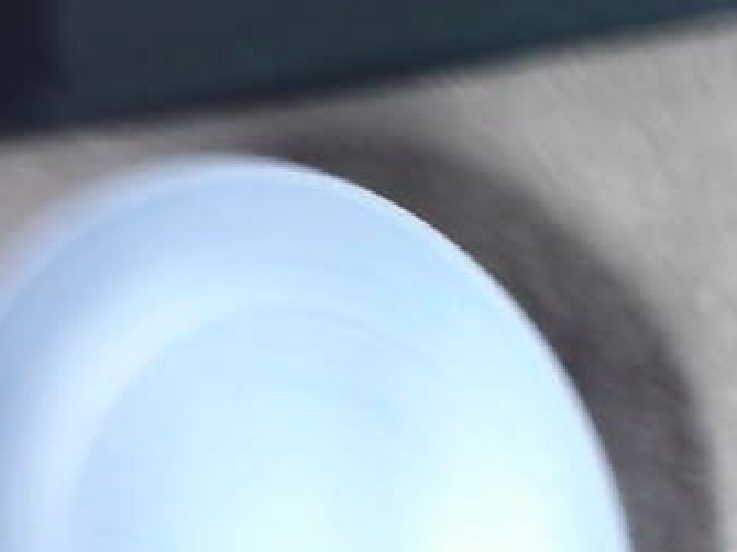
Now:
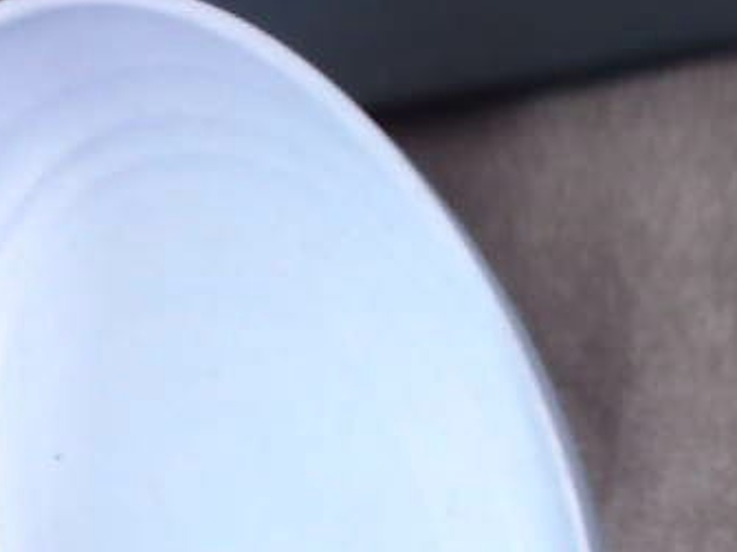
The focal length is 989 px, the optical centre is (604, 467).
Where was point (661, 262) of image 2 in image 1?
[575, 271]
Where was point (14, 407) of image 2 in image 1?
out of view
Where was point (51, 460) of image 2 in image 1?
out of view
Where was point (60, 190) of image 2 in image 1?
out of view
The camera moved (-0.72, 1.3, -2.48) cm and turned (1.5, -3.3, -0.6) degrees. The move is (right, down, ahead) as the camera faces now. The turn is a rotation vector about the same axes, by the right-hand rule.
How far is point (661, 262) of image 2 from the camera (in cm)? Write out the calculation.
Match in image 1: (575, 271)
Lens distortion: small
Corrected for the turn = (575, 271) rotated by (-1.5, 3.3, 0.6) degrees = (634, 298)
Shift in y = 298 - 262 = 36 px
Pixels from centre = 298 - 467 = -169 px
Depth = (focal length * move down - pixels from centre * move ahead) / shift = (989 * 1.3 - (-169) * (-2.48)) / 36 = (1285.7 - 419.12) / 36 = 866.58 / 36 = 24.1 cm
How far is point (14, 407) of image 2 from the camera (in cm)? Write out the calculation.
Match in image 1: out of view, so can't triangulate
Estimated depth ~ 20.7 cm
